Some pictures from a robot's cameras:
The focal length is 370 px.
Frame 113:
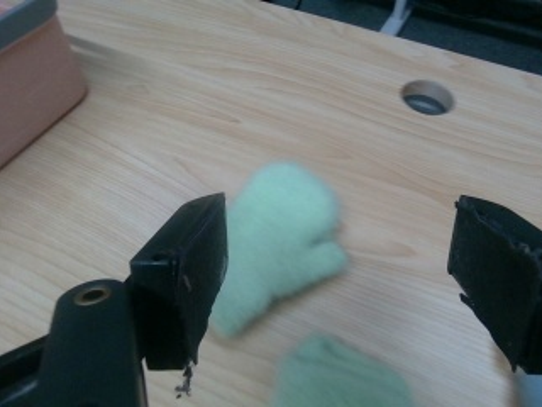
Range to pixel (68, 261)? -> 24.6 centimeters
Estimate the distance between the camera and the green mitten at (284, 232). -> 22.8 centimeters
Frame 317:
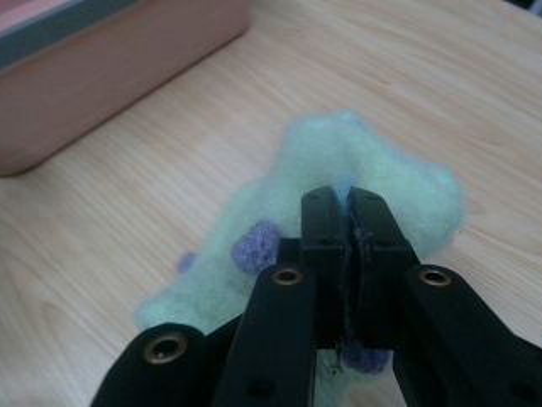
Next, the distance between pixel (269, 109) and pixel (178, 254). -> 13.3 centimeters
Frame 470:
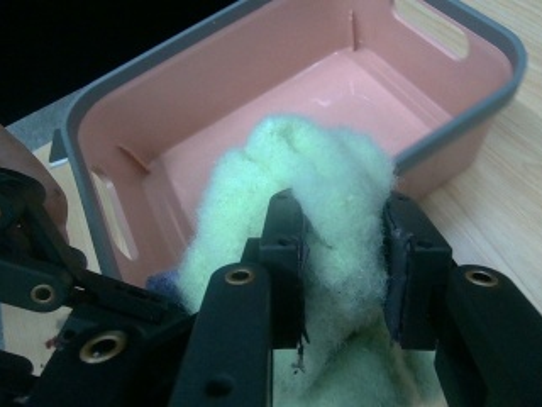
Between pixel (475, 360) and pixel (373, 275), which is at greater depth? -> pixel (373, 275)
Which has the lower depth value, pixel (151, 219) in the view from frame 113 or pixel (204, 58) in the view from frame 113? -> pixel (151, 219) in the view from frame 113
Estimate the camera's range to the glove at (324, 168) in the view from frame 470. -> 8.9 centimeters
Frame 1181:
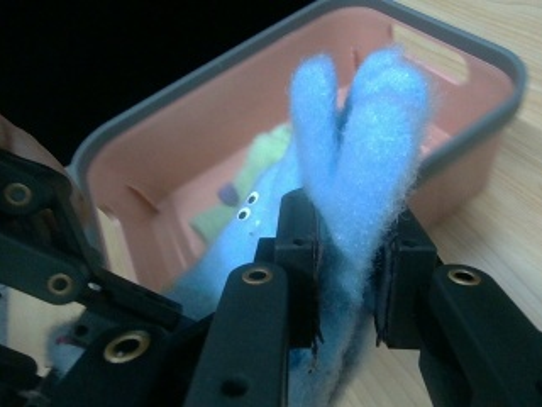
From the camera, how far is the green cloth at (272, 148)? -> 27.3 centimeters
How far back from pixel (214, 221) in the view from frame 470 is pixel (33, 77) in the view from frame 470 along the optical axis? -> 101.2 centimeters
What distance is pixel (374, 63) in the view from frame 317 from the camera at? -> 31.6 centimeters
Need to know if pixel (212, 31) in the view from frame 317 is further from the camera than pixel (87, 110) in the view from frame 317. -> yes
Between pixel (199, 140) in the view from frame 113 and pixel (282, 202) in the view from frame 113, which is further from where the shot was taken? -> pixel (199, 140) in the view from frame 113
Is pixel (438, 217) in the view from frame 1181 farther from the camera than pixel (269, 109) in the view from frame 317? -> no
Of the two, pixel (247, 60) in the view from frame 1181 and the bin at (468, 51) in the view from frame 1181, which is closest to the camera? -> the bin at (468, 51) in the view from frame 1181
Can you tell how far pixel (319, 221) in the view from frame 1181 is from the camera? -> 8.7 centimeters
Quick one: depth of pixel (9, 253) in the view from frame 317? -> 23.3 centimeters
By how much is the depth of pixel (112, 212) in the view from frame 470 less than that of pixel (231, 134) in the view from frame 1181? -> 5.0 centimeters
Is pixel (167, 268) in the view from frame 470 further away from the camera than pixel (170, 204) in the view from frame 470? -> no
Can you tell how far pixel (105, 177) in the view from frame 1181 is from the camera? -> 30.0 centimeters
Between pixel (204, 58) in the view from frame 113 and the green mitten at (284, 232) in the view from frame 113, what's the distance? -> 22.7 centimeters
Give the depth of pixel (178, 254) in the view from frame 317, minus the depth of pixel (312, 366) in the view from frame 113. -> 4.9 centimeters
